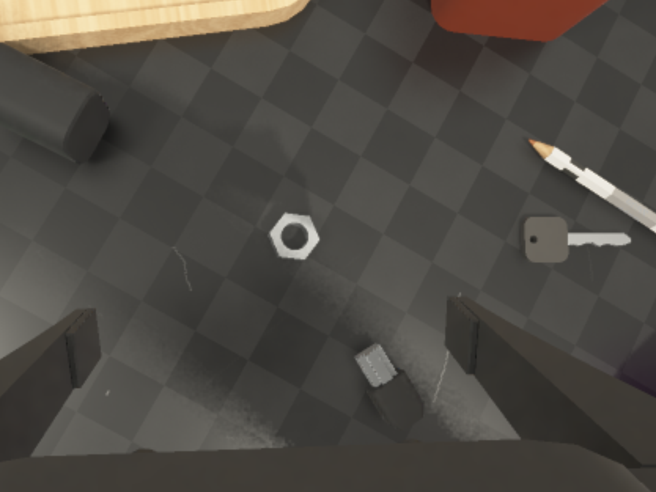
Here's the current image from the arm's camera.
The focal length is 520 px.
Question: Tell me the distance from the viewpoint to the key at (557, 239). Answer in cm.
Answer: 26 centimeters

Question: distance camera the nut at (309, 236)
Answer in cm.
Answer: 23 centimeters

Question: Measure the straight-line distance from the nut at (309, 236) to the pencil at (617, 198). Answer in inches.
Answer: 6 inches

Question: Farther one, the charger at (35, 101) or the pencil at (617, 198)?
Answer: the pencil

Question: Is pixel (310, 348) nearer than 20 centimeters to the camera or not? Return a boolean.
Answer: false

